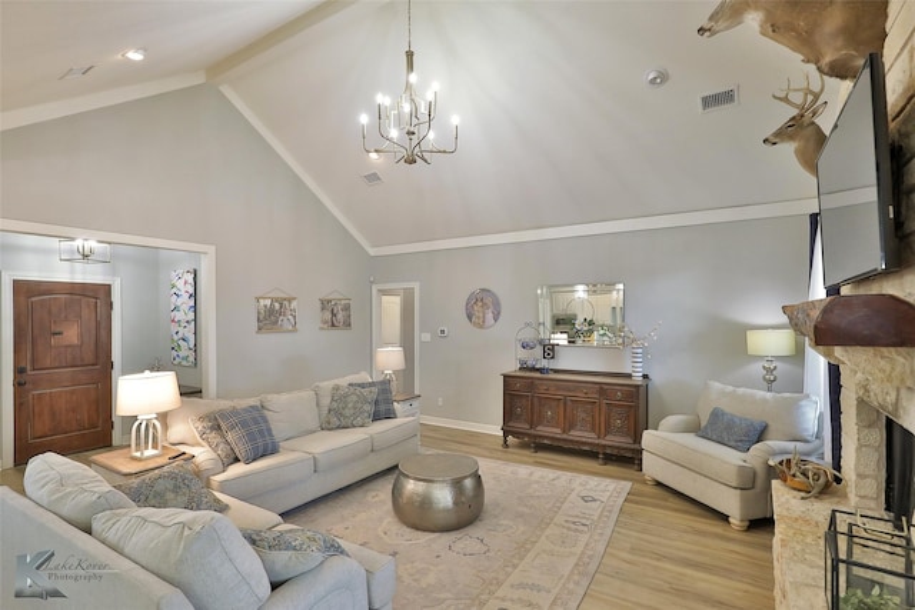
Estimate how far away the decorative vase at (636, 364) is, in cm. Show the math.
Edge pixels: (637, 345), (637, 379)
True size ≈ 37.7 cm
Size in pixels = 379 - 345 = 34 px
Focal length ≈ 440 px
Depth = focal length · true size / size in pixels = 440 · 37.7 / 34 = 487.9 cm
